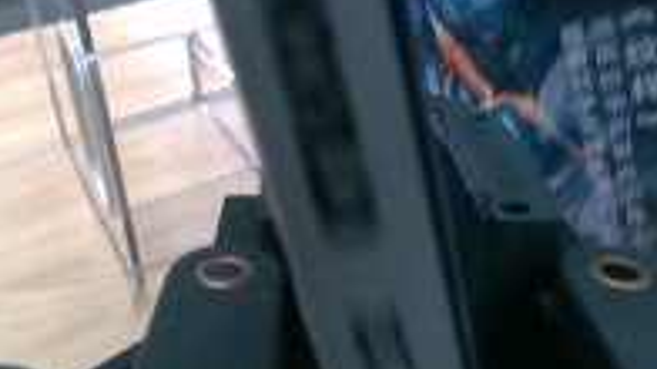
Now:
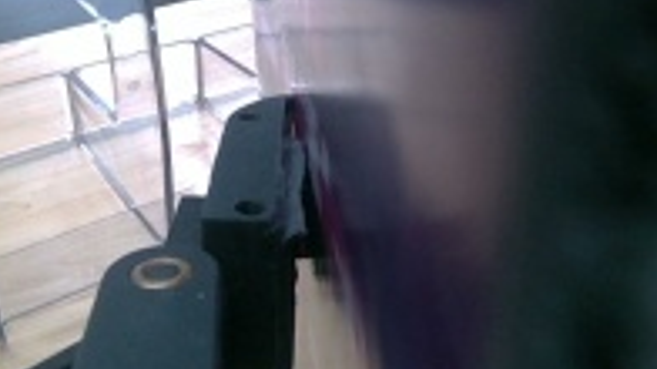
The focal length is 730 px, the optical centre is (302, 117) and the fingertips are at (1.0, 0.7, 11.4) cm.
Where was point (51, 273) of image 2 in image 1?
[180, 227]
